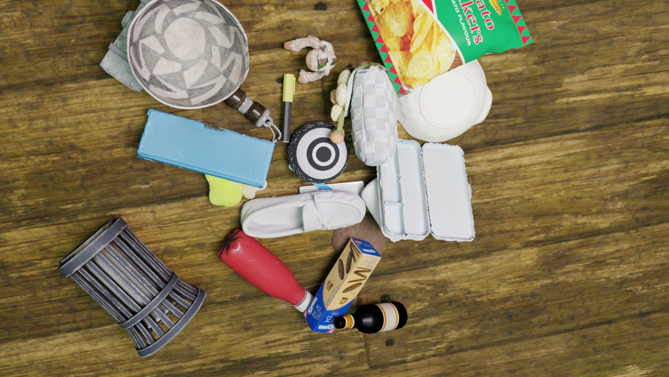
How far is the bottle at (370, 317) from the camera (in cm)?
100.8
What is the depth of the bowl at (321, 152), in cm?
90.0
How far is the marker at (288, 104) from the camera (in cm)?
88.9
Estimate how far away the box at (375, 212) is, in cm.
97.6
